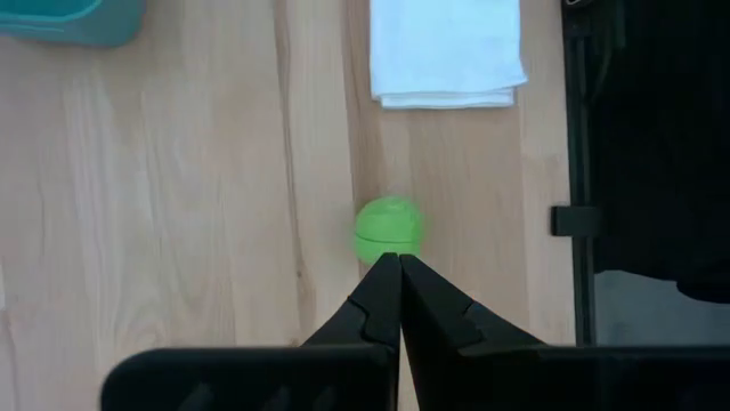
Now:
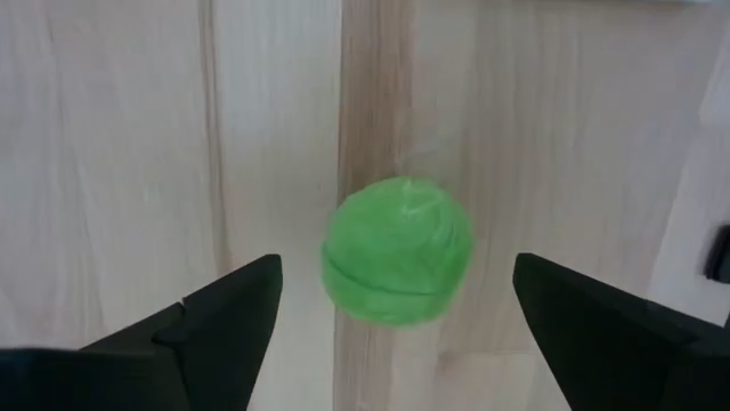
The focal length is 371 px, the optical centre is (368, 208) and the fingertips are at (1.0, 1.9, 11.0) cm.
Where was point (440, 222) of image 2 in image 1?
[407, 210]
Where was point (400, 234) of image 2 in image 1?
[390, 215]
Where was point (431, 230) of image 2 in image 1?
[403, 213]
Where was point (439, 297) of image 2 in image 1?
[411, 244]
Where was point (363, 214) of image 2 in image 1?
[371, 210]
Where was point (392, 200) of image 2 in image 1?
[384, 203]
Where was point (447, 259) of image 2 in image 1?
[411, 226]
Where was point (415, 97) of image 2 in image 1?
[386, 159]
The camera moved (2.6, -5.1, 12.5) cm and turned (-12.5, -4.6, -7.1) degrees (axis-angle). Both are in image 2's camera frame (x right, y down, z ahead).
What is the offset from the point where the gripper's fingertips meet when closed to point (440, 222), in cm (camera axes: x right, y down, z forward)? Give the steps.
Same point in image 1: (407, 210)
Lens distortion: small
Corrected for the turn = (407, 210) rotated by (12.5, 4.6, 7.1) degrees = (443, 134)
Parallax in y = 134 − 222 = -88 px
Pixels from centre = 134 − 208 = -74 px
Depth = (focal length × move down − pixels from centre × move ahead) / parallax = (371 × (-5.1) − (-74) × 12.5) / (-88) = (-1892.1 − (-925)) / (-88) = -967.1 / (-88) = 11.0 cm
Right of the camera = (x − centre x) × depth / focal length = (440 − 368) × 11.0 / 371 = 2.1 cm
Down from the camera = (y − centre y) × depth / focal length = (222 − 208) × 11.0 / 371 = 0.4 cm
From the fingertips = (right, down, depth) − fingertips = (2.1, 0.4, 11.0) − (1.0, 1.9, 11.0) = (1.1, -1.5, 0.0) cm
Between the fingers? maybe
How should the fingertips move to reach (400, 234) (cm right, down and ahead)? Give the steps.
Same point in image 1: (390, 215)
Lens distortion: small
Corrected for the turn = (390, 215) rotated by (12.5, 4.6, 7.1) degrees = (425, 138)
Parallax in y = 138 − 234 = -96 px
Pixels from centre = 138 − 208 = -70 px
Depth = (focal length × move down − pixels from centre × move ahead) / parallax = (371 × (-5.1) − (-70) × 12.5) / (-96) = (-1892.1 − (-875)) / (-96) = -1017.1 / (-96) = 10.6 cm
Right of the camera = (x − centre x) × depth / focal length = (400 − 368) × 10.6 / 371 = 0.9 cm
Down from the camera = (y − centre y) × depth / focal length = (234 − 208) × 10.6 / 371 = 0.7 cm
From the fingertips = (right, down, depth) − fingertips = (0.9, 0.7, 10.6) − (1.0, 1.9, 11.0) = (-0.1, -1.2, -0.4) cm
Between the fingers? maybe
